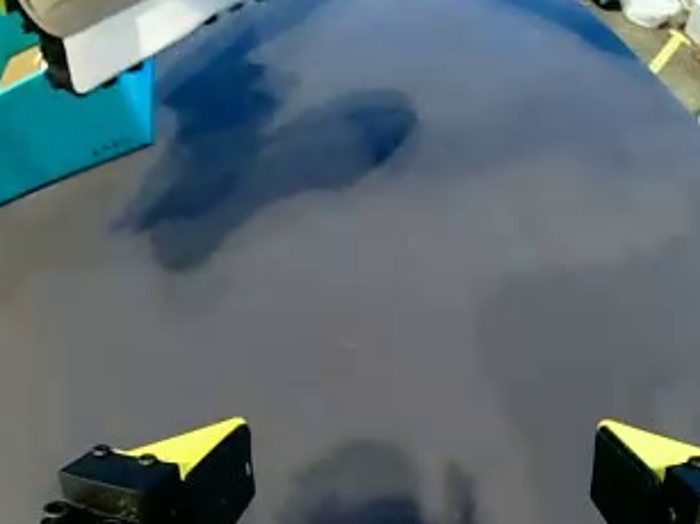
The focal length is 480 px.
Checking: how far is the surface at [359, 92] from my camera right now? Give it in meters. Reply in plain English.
The surface at [359, 92] is at a depth of 0.514 meters.
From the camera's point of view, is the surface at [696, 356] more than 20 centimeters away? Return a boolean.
true
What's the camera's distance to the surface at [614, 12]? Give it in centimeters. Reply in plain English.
The surface at [614, 12] has a depth from the camera of 192.5 centimeters.
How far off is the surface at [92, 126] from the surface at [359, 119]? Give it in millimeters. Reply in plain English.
A string stretched from the surface at [359, 119] to the surface at [92, 126] would measure 287 millimeters.
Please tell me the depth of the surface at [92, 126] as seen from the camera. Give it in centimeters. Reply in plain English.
The distance between the lens and the surface at [92, 126] is 44.1 centimeters.
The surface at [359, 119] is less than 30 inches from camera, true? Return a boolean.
true
